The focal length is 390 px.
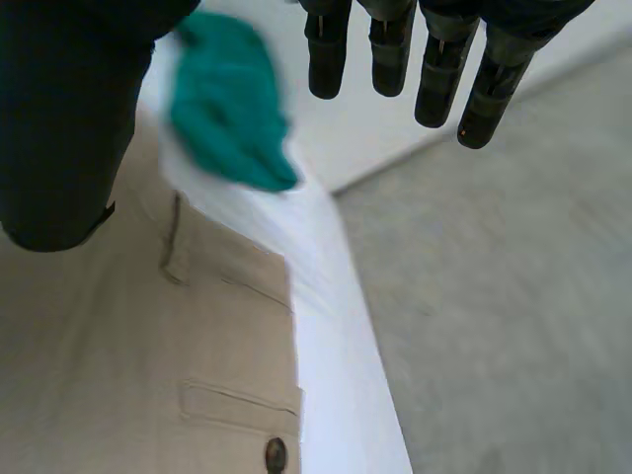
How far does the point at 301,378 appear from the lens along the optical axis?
1.210 ft

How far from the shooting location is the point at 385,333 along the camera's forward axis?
2.271 ft

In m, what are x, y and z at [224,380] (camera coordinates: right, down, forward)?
(-0.061, 0.102, 0.269)

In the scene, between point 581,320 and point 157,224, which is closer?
point 157,224

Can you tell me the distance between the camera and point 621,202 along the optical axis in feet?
2.010

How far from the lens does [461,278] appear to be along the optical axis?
26.70 inches

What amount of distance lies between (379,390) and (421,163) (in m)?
0.500

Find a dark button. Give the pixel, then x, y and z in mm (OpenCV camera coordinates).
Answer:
[276,453], at (-26, 162, 285)

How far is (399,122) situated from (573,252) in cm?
38.7

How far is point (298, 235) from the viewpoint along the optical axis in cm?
52.8

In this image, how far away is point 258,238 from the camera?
1.334 feet

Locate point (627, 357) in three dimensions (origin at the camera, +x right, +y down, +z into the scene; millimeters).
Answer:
(411, 162, 503)

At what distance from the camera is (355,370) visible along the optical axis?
511 millimetres

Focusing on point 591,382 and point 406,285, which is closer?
point 591,382

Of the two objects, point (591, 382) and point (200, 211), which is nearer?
point (200, 211)

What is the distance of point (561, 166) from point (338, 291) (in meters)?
0.478

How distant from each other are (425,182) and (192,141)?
0.593 meters

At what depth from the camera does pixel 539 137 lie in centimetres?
75.7
